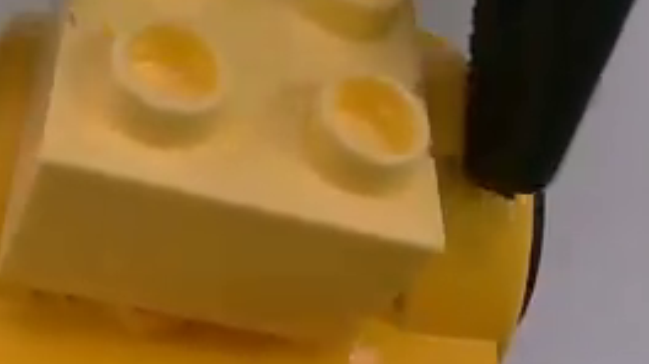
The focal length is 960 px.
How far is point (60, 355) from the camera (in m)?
0.09
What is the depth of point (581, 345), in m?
0.12
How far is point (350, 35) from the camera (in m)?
0.08
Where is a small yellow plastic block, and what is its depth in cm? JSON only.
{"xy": [227, 168], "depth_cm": 7.3}
